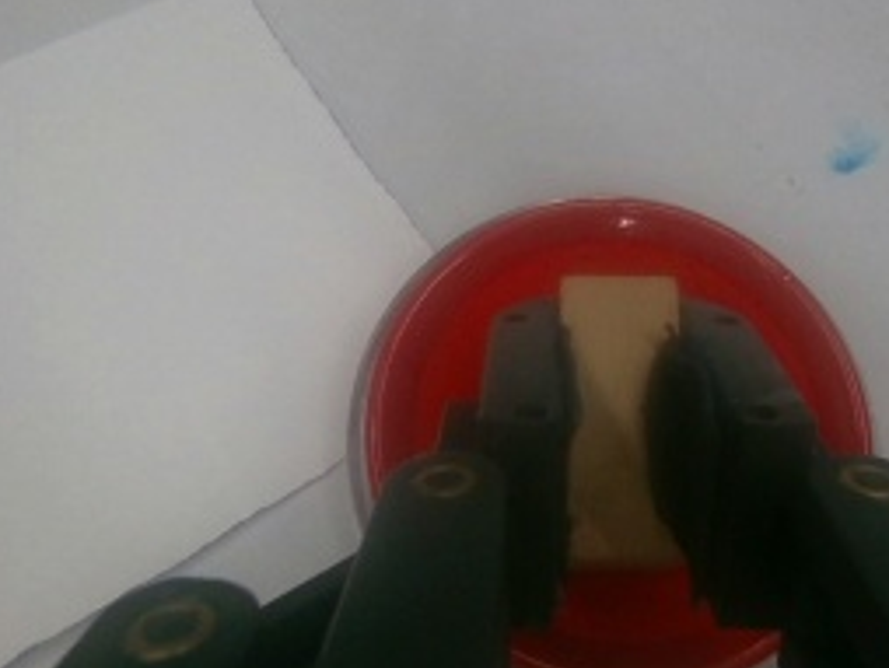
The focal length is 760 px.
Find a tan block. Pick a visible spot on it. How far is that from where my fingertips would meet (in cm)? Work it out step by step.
Where the fingertips would meet: at (611, 400), depth ≈ 11.2 cm
Tan block: at (617, 372), depth ≈ 9.8 cm
Ahead = object depth - fingertip depth = 9.8 - 11.2 = -1.4 cm
Right of the fingertips ≈ 0.0 cm
Down from the fingertips ≈ -0.5 cm
Distance = √(ahead² + right² + down²) = √((-1.4)² + 0.0² + (-0.5)²) = 1.5 cm
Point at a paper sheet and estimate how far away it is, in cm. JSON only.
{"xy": [75, 306], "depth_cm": 12.7}
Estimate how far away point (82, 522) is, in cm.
11.5
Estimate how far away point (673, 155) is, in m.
0.148
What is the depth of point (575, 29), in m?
0.157
